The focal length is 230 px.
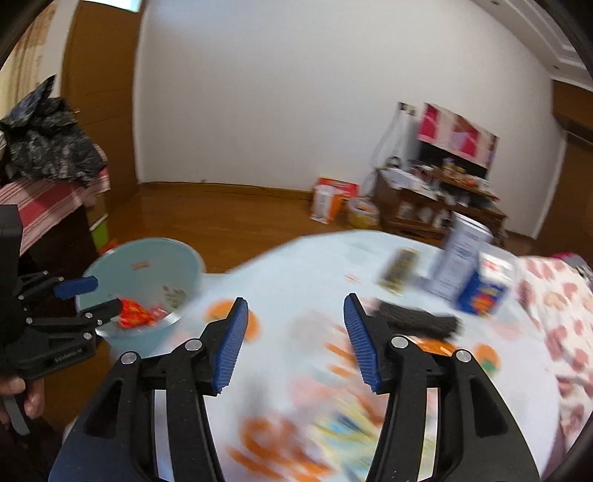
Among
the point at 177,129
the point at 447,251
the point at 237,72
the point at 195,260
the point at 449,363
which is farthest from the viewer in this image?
the point at 177,129

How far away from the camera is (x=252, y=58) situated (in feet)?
4.630

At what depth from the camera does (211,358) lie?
0.071 m

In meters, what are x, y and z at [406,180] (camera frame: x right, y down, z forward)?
(0.841, -0.469, 1.508)

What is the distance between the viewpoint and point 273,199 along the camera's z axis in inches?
80.30

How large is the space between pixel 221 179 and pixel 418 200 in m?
1.767

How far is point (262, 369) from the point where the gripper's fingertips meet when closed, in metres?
0.116

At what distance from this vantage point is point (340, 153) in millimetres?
1878

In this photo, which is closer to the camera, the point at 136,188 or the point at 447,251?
the point at 447,251

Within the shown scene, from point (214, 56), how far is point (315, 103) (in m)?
0.992

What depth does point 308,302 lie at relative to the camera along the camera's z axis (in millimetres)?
283

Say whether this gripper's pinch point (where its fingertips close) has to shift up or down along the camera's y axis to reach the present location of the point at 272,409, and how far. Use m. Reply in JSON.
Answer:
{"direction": "down", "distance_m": 0.113}

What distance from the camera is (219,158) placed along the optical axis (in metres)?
1.933

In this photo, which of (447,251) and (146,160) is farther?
(146,160)

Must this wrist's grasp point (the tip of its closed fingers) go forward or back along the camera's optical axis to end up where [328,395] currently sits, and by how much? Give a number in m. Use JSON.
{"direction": "forward", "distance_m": 0.054}

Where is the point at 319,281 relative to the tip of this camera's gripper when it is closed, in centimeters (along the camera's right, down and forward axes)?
(3.6, 1.8, 18.9)

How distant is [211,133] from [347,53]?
54.27 inches

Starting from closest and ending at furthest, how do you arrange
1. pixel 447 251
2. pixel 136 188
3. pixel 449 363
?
1. pixel 449 363
2. pixel 447 251
3. pixel 136 188

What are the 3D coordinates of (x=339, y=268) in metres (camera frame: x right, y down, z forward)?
(0.071, 0.040, 0.345)

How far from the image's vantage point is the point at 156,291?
1.359ft

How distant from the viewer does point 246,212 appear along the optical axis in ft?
5.853

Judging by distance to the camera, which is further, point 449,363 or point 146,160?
point 146,160

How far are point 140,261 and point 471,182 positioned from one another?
2.284 m

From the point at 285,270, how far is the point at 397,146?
1974 mm

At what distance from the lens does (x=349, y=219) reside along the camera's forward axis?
1.680 meters

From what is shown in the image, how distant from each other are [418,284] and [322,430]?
277mm

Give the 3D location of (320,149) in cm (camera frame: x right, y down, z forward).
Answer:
(23.4, -81.2, 187.3)
